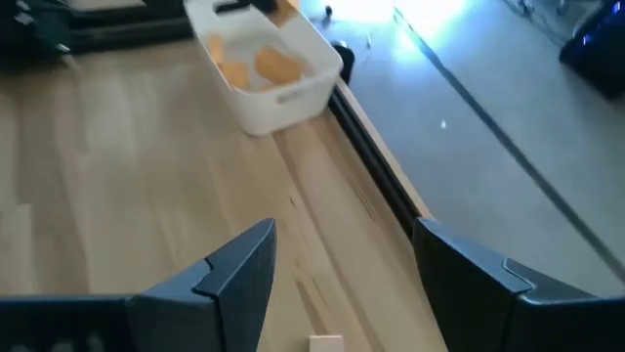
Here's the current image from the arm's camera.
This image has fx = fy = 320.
does point (22,311) exceed 3 inches in distance from the camera
Reply YES or NO. NO
What depth would a depth sensor at the camera report for point (563,91)? Answer in inches. Digits only. 79.3
Guess how far point (429,262) is from the lens. Answer in inches. Digits only. 3.6
